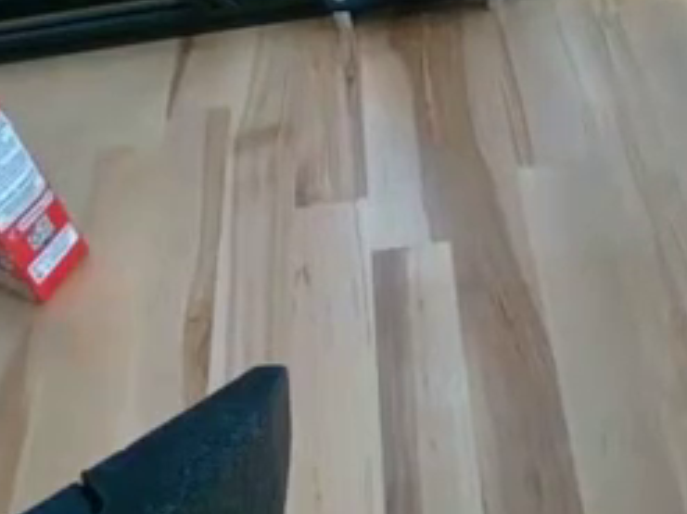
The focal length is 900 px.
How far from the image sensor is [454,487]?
1.349ft

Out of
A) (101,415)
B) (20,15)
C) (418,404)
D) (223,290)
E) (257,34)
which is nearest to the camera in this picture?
(418,404)

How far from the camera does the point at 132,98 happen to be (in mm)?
628

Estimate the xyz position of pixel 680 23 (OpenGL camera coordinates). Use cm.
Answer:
(22.3, 15.5, -57.8)

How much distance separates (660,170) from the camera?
50.4 cm

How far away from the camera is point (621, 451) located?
0.405 m

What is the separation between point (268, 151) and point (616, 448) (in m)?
0.284

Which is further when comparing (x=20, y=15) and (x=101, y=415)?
(x=20, y=15)

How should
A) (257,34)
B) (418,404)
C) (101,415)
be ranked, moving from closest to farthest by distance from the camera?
(418,404)
(101,415)
(257,34)

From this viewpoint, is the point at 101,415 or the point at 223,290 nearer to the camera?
the point at 101,415

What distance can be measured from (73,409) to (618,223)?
0.306 m

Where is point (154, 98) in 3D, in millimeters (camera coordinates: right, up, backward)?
(-127, 108, -624)

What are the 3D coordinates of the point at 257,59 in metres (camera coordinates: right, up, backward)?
(-0.058, 0.137, -0.630)

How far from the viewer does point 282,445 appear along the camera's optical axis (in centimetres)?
10.3

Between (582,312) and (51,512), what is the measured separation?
41.1 cm

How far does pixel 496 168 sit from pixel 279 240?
0.134m

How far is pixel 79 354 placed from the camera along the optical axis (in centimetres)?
49.9

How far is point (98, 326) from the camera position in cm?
50.9

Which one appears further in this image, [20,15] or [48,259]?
[20,15]

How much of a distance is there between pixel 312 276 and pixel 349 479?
0.124 meters

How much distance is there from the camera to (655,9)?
0.591 metres

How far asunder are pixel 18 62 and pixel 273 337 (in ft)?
1.104

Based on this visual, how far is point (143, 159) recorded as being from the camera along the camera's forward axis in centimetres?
58.7
